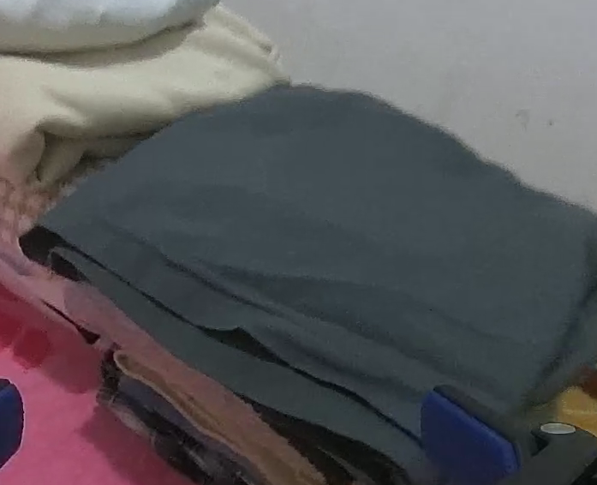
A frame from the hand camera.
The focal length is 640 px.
Looking at the spot at pixel (551,96) and the spot at pixel (244,361), the camera sits closer to the spot at pixel (244,361).
The camera is separated from the spot at pixel (386,213) by 28.0 cm.
The camera sees the spot at pixel (426,280) at a depth of 24.2 cm.
